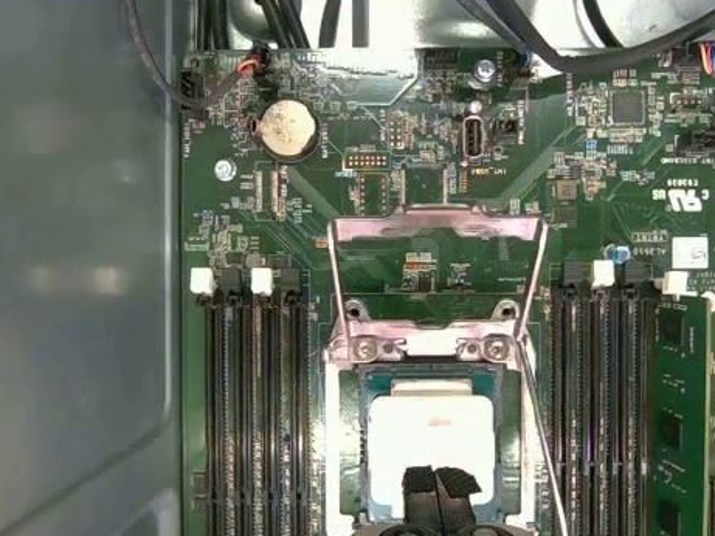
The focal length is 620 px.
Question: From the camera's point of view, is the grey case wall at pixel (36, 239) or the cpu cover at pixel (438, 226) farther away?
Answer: The cpu cover.

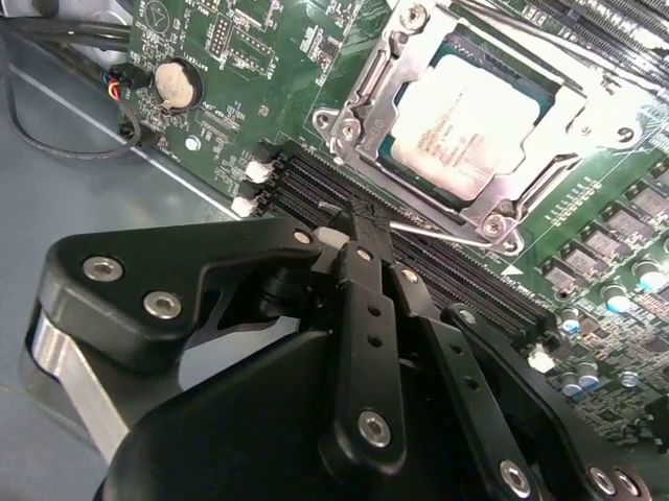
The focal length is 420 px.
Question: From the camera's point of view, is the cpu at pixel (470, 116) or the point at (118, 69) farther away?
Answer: The point at (118, 69).

